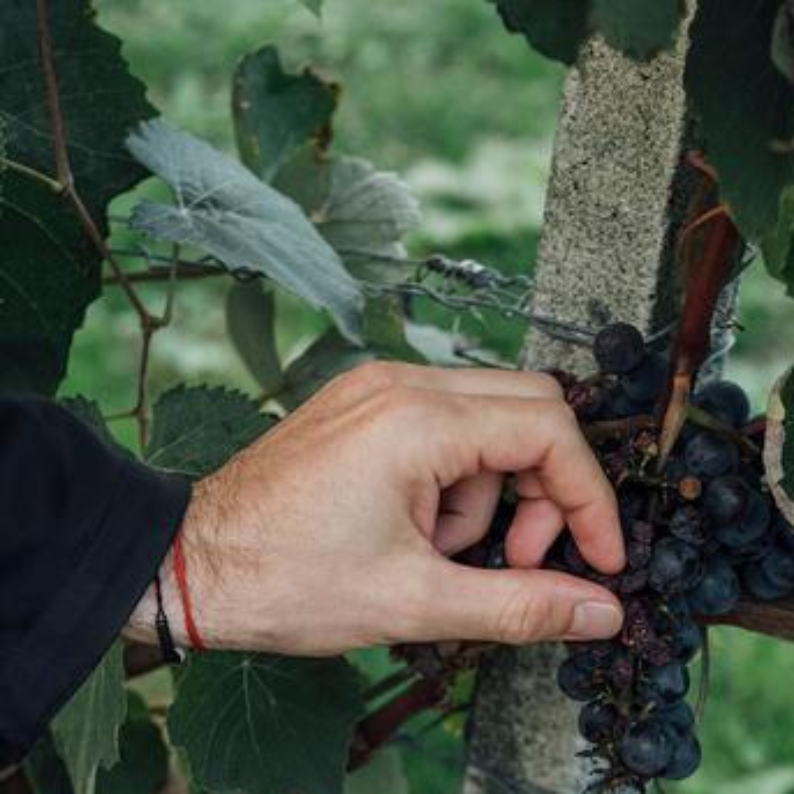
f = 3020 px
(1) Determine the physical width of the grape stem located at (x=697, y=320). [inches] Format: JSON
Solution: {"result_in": 0.5}
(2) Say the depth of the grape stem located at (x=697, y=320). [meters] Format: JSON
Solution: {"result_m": 1.170}
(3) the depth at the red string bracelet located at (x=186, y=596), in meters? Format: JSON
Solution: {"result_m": 1.224}
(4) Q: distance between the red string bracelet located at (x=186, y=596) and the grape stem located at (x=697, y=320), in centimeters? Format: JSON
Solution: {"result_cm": 23.8}
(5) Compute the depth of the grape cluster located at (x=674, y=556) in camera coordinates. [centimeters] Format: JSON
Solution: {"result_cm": 116.3}
